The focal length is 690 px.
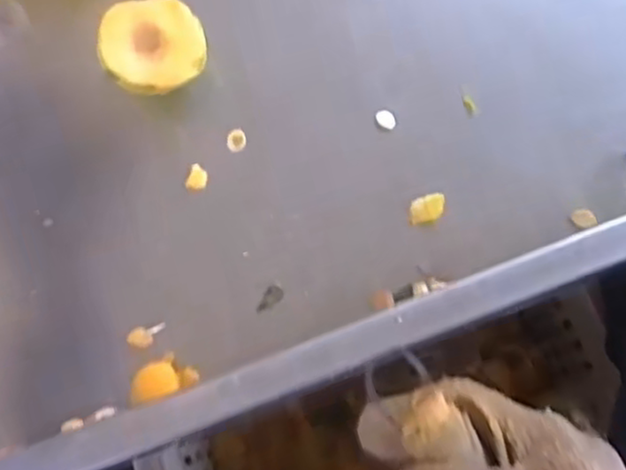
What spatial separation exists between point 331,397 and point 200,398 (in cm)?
30.0

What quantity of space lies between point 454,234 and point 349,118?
99 millimetres

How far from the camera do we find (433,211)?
415mm

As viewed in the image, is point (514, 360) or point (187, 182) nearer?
point (187, 182)

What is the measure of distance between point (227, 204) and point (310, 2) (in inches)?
5.90

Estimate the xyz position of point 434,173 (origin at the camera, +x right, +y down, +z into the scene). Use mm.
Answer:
(76, -39, 422)

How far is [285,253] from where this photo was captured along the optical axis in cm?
42.0

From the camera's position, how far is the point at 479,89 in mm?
436

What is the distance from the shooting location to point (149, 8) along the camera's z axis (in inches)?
16.53

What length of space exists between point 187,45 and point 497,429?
0.28m

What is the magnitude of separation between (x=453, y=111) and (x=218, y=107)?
0.494 feet

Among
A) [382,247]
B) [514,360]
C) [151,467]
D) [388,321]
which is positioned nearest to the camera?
[388,321]

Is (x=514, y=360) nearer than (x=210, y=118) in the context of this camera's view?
No

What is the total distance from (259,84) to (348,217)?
107 millimetres

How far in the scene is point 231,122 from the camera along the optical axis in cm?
44.1

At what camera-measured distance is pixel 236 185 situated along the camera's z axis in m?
0.43

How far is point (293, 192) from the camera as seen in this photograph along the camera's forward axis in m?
0.43

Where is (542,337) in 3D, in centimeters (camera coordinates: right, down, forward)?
(22.3, 9.7, 66.2)

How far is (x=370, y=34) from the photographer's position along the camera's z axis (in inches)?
17.67

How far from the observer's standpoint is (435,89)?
0.44 m

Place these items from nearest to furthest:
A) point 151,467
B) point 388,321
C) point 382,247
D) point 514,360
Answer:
point 388,321
point 382,247
point 151,467
point 514,360

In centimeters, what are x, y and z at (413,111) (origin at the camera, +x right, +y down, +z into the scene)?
(6.5, -8.0, 43.3)
